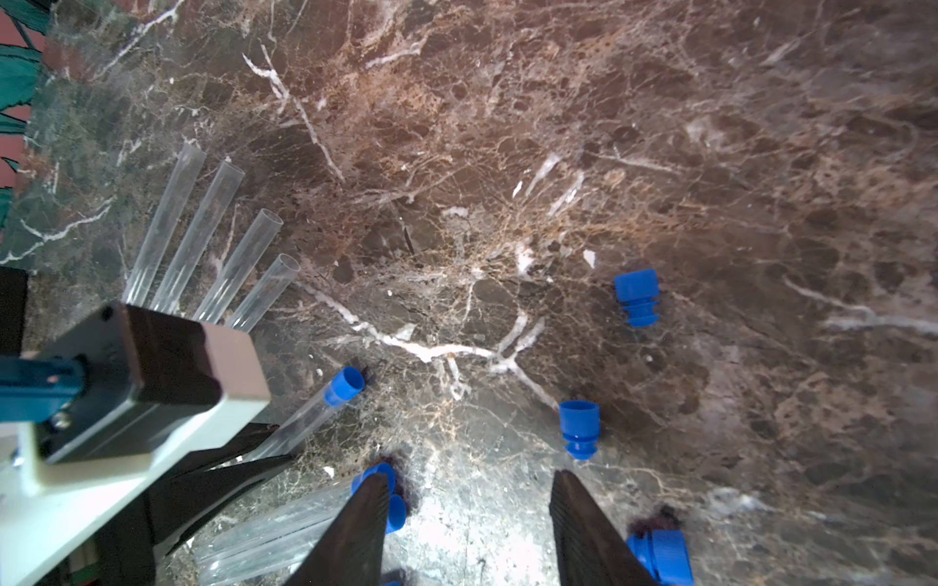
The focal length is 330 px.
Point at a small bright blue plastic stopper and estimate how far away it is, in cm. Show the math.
Position in the image: (347, 383)
Edges: (326, 402), (360, 372)
Apparent span = sqrt((360 - 326)^2 + (402 - 372)^2) = 45 px
Real span: about 2.6 cm
Distance from the camera = focal length * real span / apparent span = 330 * 2.6 / 45 = 19.1 cm
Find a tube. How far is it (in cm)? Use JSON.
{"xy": [229, 176], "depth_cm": 26.0}
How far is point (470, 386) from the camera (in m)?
0.167
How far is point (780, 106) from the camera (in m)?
0.131
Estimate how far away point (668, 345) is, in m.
0.137
